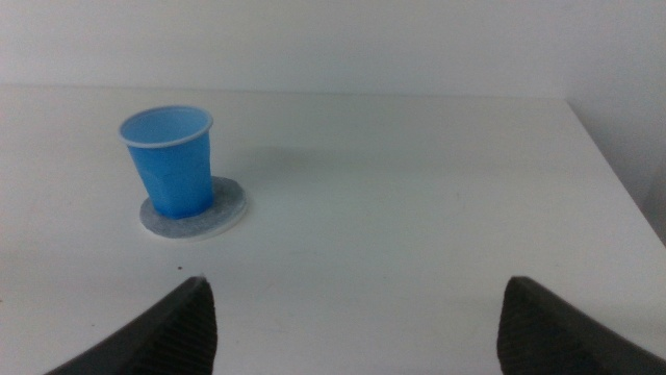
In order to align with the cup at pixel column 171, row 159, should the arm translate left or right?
Left.
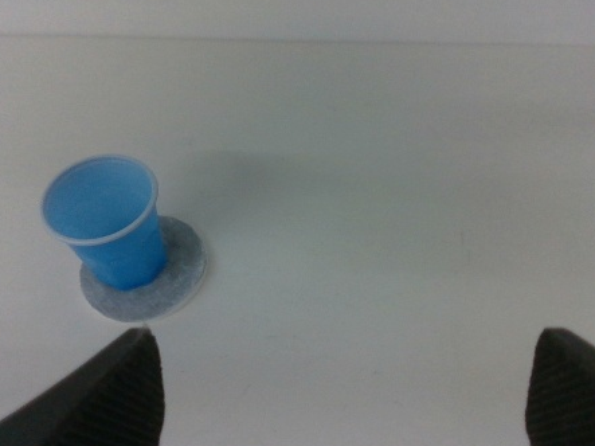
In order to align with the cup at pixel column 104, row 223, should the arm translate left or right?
Left.
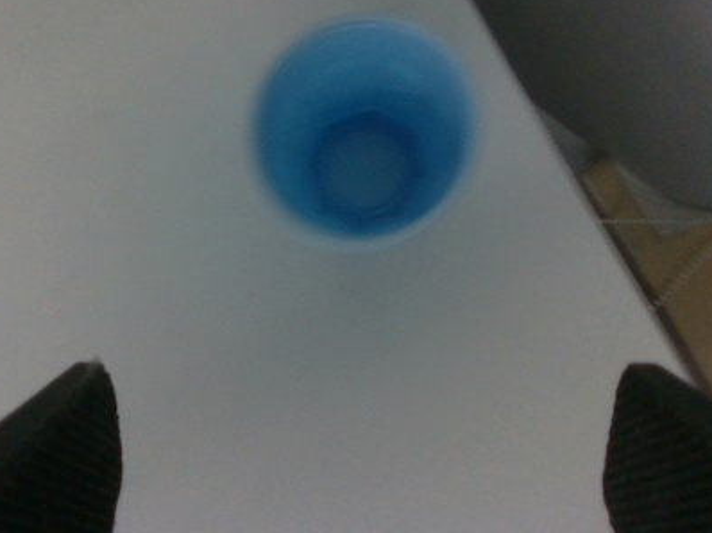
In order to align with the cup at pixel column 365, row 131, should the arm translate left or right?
Right.
